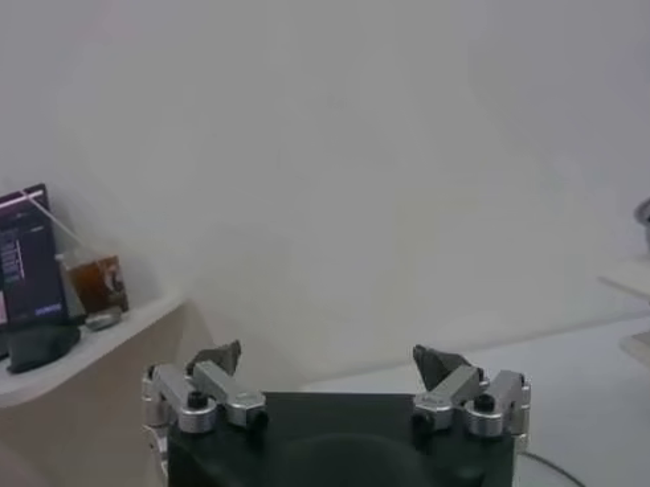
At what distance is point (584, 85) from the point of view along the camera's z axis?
2.017ft

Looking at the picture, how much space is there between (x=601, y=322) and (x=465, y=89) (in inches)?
15.53

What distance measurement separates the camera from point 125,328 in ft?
1.989

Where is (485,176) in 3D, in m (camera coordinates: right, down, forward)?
(0.237, -0.099, 0.654)

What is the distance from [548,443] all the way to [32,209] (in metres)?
0.860

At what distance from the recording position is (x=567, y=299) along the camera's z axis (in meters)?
0.656

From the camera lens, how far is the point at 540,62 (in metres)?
0.620

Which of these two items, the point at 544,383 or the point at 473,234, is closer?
the point at 544,383

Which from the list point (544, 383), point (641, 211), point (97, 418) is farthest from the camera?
point (97, 418)

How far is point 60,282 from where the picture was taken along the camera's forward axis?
2.459 ft

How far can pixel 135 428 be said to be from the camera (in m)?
0.837

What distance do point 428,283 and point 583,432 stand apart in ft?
0.969

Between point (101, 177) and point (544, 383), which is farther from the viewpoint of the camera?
point (101, 177)

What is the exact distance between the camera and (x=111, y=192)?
76.9 cm

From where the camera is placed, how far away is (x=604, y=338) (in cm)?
60.5

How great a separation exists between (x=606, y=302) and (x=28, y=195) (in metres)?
0.972

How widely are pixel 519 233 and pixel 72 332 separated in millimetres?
640

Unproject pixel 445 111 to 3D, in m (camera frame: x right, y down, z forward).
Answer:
(0.178, -0.195, 0.651)

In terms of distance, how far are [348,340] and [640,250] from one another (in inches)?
17.66

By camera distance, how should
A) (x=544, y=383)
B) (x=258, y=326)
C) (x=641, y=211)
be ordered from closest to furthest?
(x=641, y=211)
(x=544, y=383)
(x=258, y=326)

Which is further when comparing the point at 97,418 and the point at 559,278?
the point at 97,418

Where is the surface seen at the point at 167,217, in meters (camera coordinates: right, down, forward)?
(-0.277, -0.045, 0.756)

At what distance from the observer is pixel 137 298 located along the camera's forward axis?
790 mm
